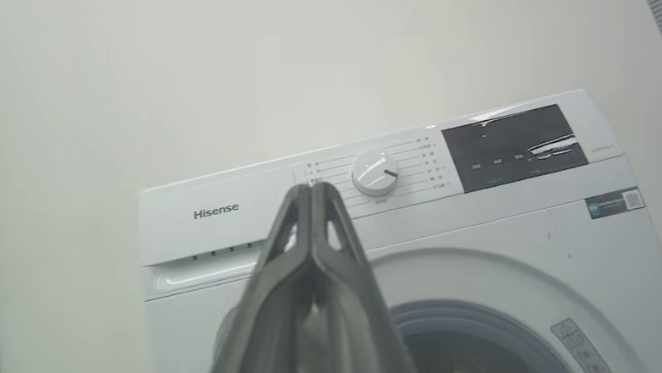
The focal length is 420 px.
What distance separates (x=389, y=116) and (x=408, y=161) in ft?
2.014

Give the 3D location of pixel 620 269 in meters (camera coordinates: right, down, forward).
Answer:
(0.329, 0.095, 0.469)

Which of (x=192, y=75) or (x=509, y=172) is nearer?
(x=509, y=172)

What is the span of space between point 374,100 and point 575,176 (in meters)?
0.678

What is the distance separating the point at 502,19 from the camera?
1.130 m

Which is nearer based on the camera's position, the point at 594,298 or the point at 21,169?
the point at 594,298

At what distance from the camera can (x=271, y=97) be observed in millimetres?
1113

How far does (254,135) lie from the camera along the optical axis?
43.38 inches

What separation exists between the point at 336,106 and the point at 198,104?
1.226 feet

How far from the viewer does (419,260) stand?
49.0cm

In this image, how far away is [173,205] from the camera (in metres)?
0.517

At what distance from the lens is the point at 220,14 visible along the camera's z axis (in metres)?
1.141

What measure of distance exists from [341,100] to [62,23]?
0.832 metres

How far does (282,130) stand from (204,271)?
661mm

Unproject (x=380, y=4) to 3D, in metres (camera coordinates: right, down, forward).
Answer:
(0.138, -0.513, 1.141)

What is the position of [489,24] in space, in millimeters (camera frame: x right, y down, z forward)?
(442, -451, 1129)

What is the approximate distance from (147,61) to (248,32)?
0.959 ft

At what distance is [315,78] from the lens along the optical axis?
43.98 inches

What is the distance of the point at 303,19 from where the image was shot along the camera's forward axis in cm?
113.8

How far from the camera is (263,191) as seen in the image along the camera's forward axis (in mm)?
512

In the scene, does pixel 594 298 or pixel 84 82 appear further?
pixel 84 82
